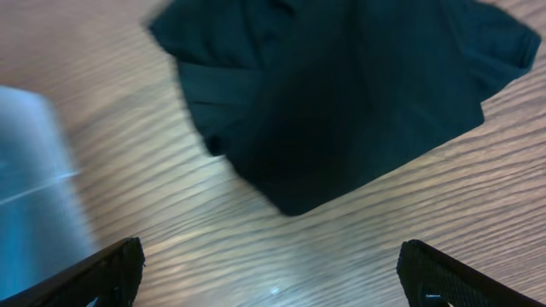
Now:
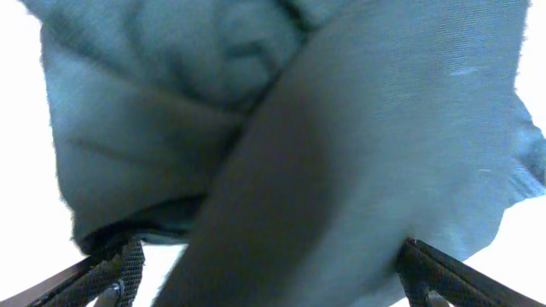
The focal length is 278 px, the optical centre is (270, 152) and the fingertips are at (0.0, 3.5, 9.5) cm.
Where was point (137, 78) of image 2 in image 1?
[210, 64]
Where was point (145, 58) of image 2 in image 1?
[216, 56]
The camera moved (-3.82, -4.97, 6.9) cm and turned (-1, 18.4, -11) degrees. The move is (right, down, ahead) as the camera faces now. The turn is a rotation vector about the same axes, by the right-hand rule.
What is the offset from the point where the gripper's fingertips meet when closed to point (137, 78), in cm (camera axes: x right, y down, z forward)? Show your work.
Same point in image 1: (210, 64)
Lens distortion: small
Without the rotation = (210, 64) rotated by (1, -18.4, 11) degrees = (128, 27)
Disparity in y = 27 - 78 = -51 px
Pixels from centre = 27 - 152 = -125 px
Depth = (focal length × move down - pixels from centre × move ahead) / disparity = (278 × (-4.97) - (-125) × 6.9) / (-51) = (-1381.66 - (-862.5)) / (-51) = -519.16 / (-51) = 10.2 cm
Right of the camera = (x - centre x) × depth / focal length = (137 - 270) × 10.2 / 278 = -4.9 cm
Down from the camera = (y - centre y) × depth / focal length = (78 - 152) × 10.2 / 278 = -2.7 cm
Offset = (right, down, depth) - fingertips = (-4.9, -2.7, 10.2) - (0.0, 3.5, 9.5) = (-4.9, -6.2, 0.7) cm
Would the fingertips close on that exact spot? no
